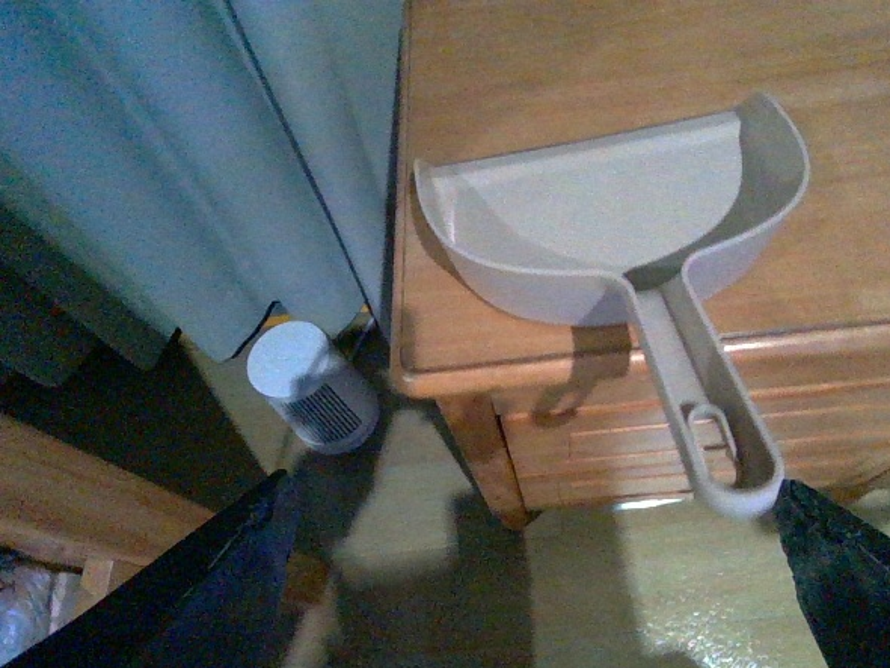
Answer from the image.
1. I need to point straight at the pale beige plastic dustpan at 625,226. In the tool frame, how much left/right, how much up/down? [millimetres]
80 millimetres right; 40 millimetres down
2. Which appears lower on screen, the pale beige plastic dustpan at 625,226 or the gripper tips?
the gripper tips
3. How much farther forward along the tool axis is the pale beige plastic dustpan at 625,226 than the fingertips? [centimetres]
28.9 centimetres
